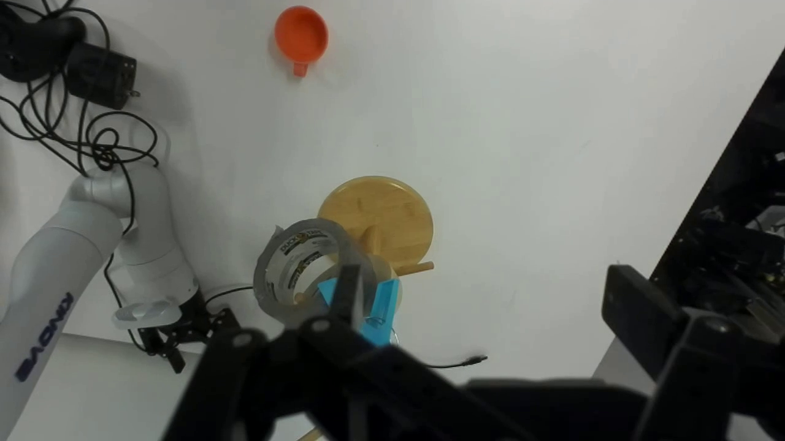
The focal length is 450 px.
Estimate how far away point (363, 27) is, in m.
0.517
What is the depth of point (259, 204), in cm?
63.4
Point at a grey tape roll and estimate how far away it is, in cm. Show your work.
Location: (314, 237)
Edges: (253, 281), (369, 261)
Apparent size = √((369 - 253)² + (281 - 261)²) = 118 px
Actual size ≈ 10.7 cm
Depth = focal length · actual size / apparent size = 450 · 10.7 / 118 = 40.8 cm
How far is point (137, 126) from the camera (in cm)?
59.0
